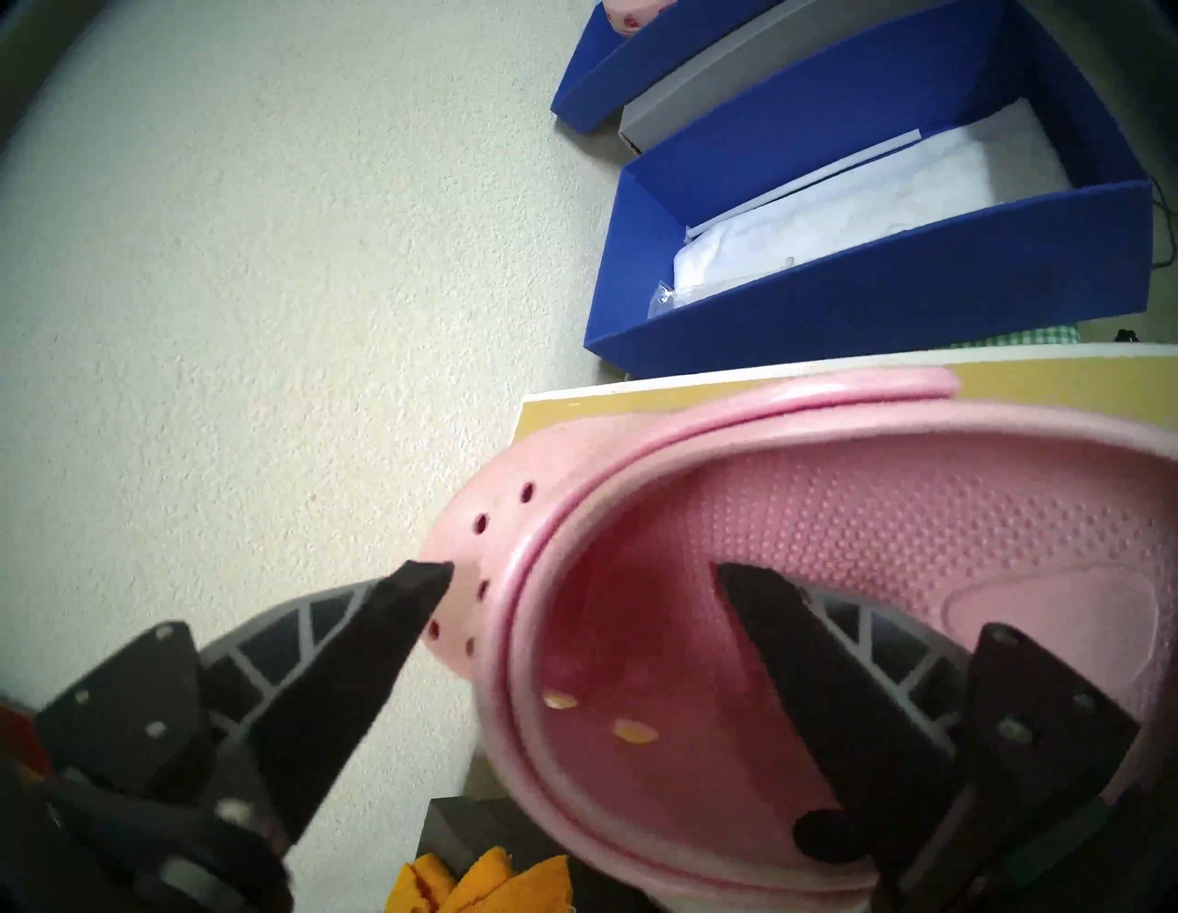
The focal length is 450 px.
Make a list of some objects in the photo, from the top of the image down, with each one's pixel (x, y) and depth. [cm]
gray box: [790, 31]; 20.6 cm
blue box: [606, 70]; 27.9 cm
white cloth: [759, 253]; 30.9 cm

